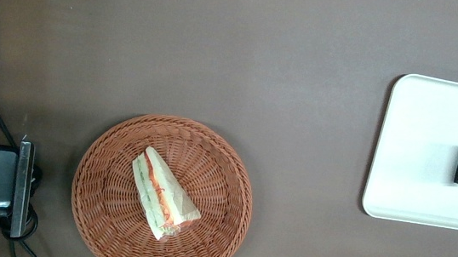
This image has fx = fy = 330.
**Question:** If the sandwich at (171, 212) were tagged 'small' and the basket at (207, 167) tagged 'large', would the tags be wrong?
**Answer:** No.

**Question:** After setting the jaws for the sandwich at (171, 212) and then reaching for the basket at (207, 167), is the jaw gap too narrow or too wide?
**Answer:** Too narrow.

